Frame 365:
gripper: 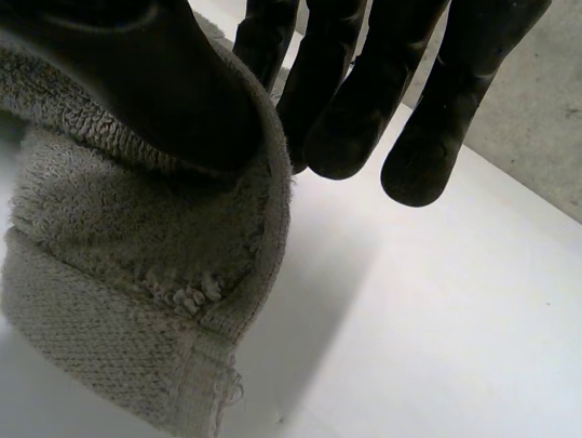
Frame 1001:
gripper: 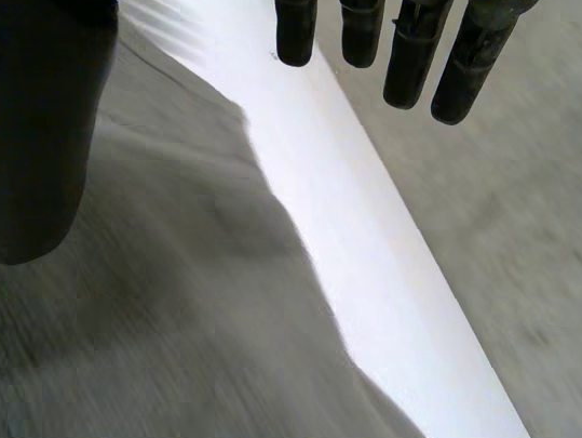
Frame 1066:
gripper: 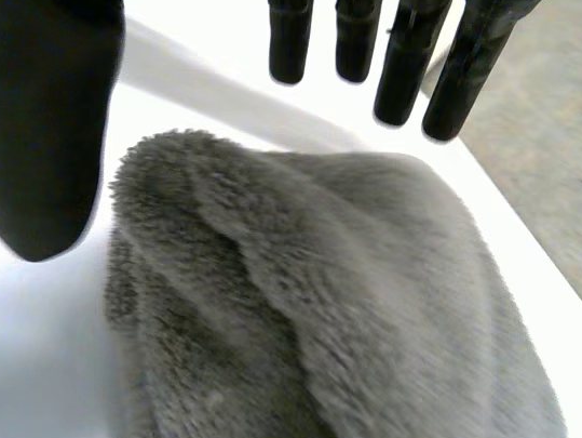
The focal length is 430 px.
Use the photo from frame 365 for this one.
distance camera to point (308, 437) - 5 inches
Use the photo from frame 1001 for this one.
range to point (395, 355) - 15 inches
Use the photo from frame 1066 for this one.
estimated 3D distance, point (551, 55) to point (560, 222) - 11 inches
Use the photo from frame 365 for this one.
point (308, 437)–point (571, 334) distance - 9 inches
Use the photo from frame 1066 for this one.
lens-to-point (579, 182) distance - 24 inches
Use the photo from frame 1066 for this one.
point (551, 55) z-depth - 27 inches
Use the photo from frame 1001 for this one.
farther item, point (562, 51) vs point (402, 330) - point (562, 51)
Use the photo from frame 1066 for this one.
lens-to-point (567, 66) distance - 26 inches
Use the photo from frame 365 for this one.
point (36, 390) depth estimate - 4 inches
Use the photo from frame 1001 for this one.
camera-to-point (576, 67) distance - 22 inches
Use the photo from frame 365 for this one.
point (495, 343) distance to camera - 9 inches
